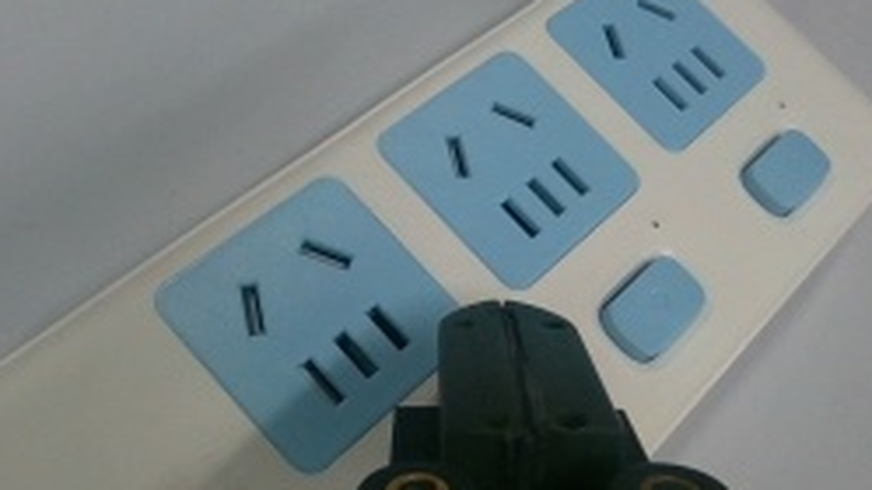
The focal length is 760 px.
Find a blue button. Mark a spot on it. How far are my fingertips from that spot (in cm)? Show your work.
Where the fingertips would meet: at (495, 372), depth ~ 11.4 cm
Blue button: at (653, 306), depth ~ 12.2 cm
Ahead = object depth - fingertip depth = 12.2 - 11.4 = 0.8 cm
Right of the fingertips ~ 2.6 cm
Down from the fingertips ~ -1.0 cm
Distance = sqrt(ahead**2 + right**2 + down**2) = sqrt(0.8**2 + 2.6**2 + (-1.0)**2) = 2.9 cm
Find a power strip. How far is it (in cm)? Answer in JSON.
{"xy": [443, 271], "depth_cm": 11.7}
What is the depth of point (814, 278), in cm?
17.0
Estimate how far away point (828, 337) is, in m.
0.165
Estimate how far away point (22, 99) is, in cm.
14.3
